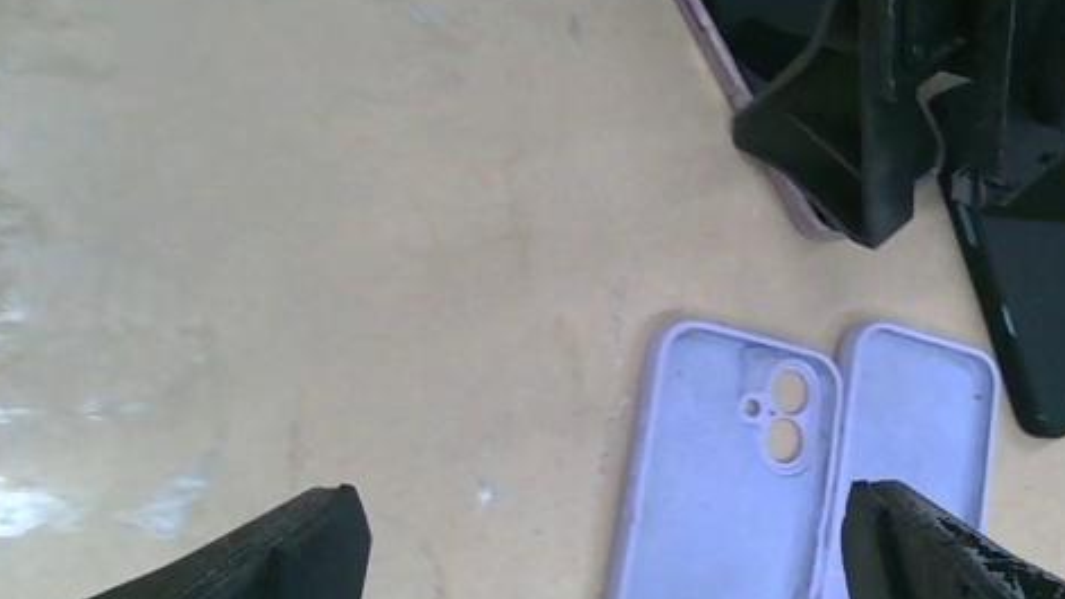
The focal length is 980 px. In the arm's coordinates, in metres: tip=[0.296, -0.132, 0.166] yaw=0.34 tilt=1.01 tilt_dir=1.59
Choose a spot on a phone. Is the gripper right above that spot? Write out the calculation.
Phone: pixel (1041, 256)
Where the gripper would land: (386, 472)
Offset right in the image ≈ 0.261 m
Offset up in the image ≈ 0.087 m
Image right, in the arm's axes = (cos(yaw), sin(yaw)) = (cos(0.34), sin(0.34)) = (0.943, 0.333)
Image up, in the arm's axes = (-sin(yaw), cos(yaw)) = (-0.333, 0.943)
Move = offset right × image right + offset up × image up = 0.261 × (0.943, 0.333) + 0.087 × (-0.333, 0.943) = (0.217, 0.169) m
Goal = tip + move = (0.296, -0.132) + (0.217, 0.169) = (0.513, 0.037) m
Length of the move = √(0.217² + 0.169²) = 0.275 m
Lined up (within 0.02 m)? 0.275 ≥ 0.02, so no
